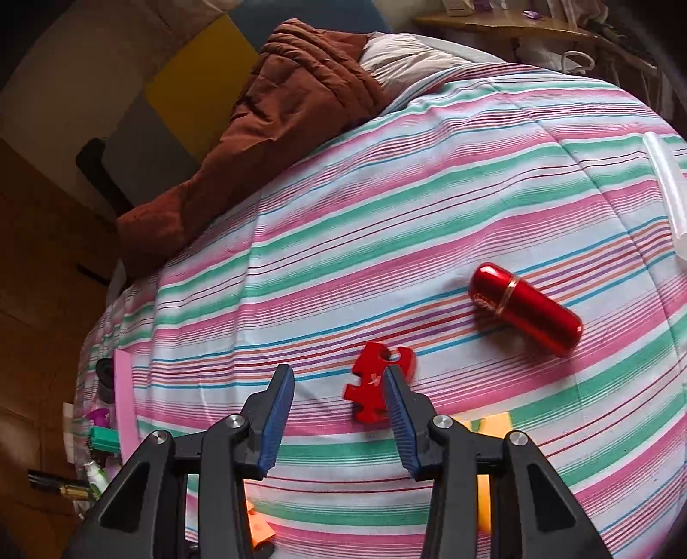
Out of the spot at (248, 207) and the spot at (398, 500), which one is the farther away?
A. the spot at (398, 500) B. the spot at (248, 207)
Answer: B
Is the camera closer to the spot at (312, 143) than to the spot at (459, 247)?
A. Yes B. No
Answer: B
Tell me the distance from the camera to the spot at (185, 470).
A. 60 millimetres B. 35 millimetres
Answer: A
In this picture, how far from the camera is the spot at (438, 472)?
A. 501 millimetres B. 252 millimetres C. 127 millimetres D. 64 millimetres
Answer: D
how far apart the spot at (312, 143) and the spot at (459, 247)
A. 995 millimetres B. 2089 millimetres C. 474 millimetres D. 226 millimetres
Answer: D
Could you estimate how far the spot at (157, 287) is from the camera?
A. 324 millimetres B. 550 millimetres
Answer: A
